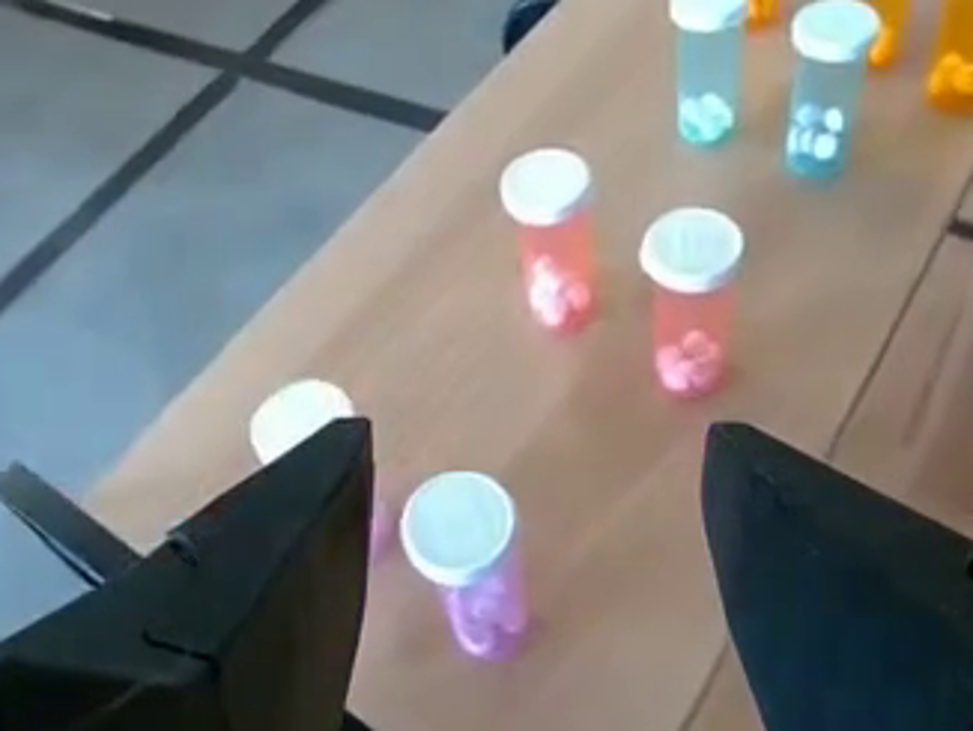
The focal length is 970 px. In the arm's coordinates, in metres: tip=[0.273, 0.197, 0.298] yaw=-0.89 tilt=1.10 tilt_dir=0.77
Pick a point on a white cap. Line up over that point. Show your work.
White cap: pixel (458, 511)
Spot straight below the gripper: below the picture
Error right in the picture ≈ -0.032 m
Error up in the picture ≈ 0.056 m
Picture right, in the arm's axes = (cos(yaw), sin(yaw)) = (cos(-0.89), sin(-0.89)) = (0.629, -0.777)
Picture up, in the arm's axes = (-sin(yaw), cos(yaw)) = (0.777, 0.629)
Move = error right × picture right + error up × picture up = -0.032 × (0.629, -0.777) + 0.056 × (0.777, 0.629) = (0.023, 0.060) m
Target = tip + move = (0.273, 0.197) + (0.023, 0.060) = (0.296, 0.257) m
Length of the move = √(0.023² + 0.060²) = 0.064 m
Lined up to begin with (within 0.02 m)? 0.064 ≥ 0.02, so no
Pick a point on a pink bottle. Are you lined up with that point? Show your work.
Pink bottle: pixel (690, 243)
Spot straight below the gripper: below the picture
Error right in the picture ≈ 0.034 m
Error up in the picture ≈ 0.132 m
Picture right, in the arm's axes = (cos(yaw), sin(yaw)) = (cos(-0.89), sin(-0.89)) = (0.629, -0.777)
Picture up, in the arm's axes = (-sin(yaw), cos(yaw)) = (0.777, 0.629)
Move = error right × picture right + error up × picture up = 0.034 × (0.629, -0.777) + 0.132 × (0.777, 0.629) = (0.124, 0.057) m
Target = tip + move = (0.273, 0.197) + (0.124, 0.057) = (0.397, 0.254) m
Length of the move = √(0.124² + 0.057²) = 0.136 m
Lined up (within 0.02 m)? 0.136 ≥ 0.02, so no
